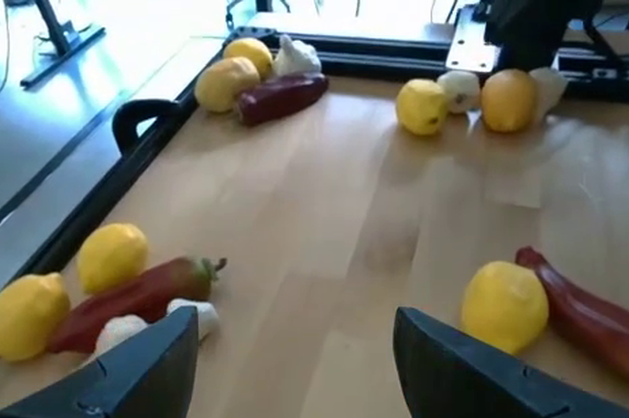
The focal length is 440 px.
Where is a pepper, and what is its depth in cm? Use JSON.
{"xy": [599, 326], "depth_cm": 27.2}
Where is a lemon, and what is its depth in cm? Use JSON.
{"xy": [506, 310], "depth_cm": 27.4}
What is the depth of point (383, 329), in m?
0.32
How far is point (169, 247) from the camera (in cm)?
39.6
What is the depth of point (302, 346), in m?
0.32
